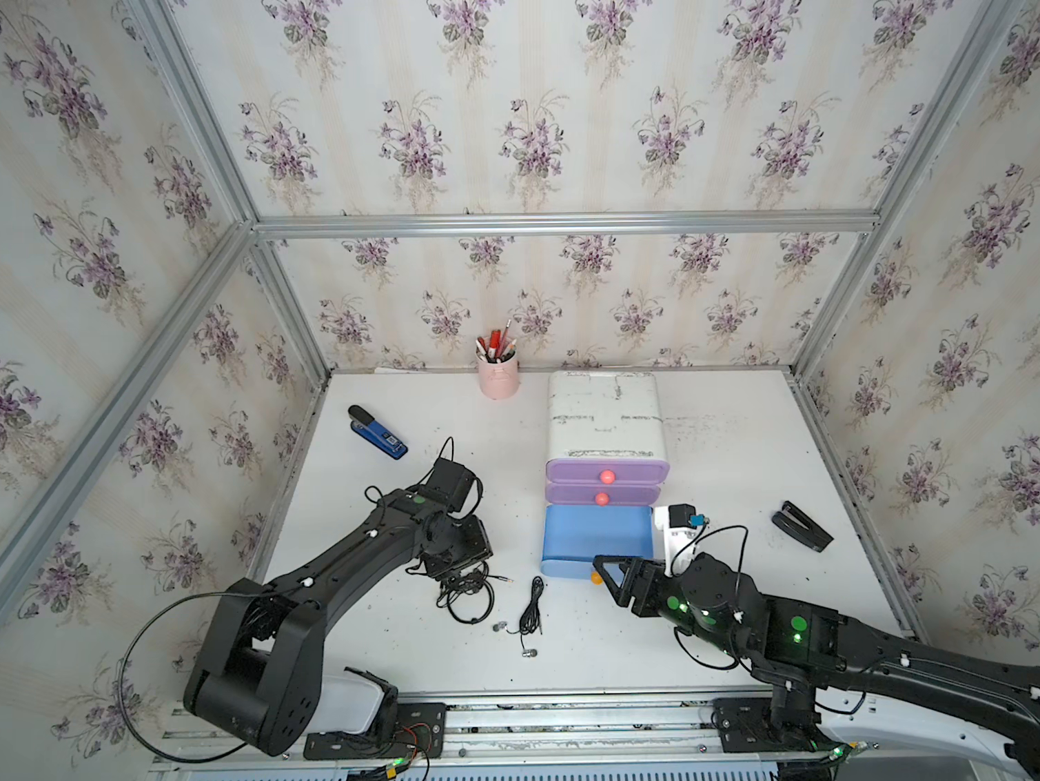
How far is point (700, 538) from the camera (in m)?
0.63
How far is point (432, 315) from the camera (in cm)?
115.3
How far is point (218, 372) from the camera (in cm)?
90.0
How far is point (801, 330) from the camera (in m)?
1.20
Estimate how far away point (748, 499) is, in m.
1.00
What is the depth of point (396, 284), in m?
1.09
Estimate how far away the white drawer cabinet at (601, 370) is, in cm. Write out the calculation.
Real span ~ 18.9 cm
Edge pixels: (548, 371), (654, 370)
Span in pixels = sqrt((654 - 548)**2 + (371 - 370)**2) = 106 px
Focal length ~ 500 px
Depth = focal length * real span / span in pixels = 500 * 18.9 / 106 = 89.2 cm
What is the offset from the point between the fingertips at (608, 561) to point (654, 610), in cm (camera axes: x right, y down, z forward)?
4.8, 3.9, -8.3
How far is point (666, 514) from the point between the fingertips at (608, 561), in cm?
11.9
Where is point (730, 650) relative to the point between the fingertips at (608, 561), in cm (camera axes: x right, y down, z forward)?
11.5, 5.3, -15.9
